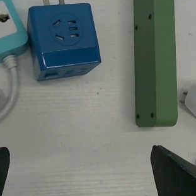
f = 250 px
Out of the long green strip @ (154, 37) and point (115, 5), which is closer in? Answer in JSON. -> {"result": "long green strip @ (154, 37)"}
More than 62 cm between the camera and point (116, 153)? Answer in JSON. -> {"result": false}
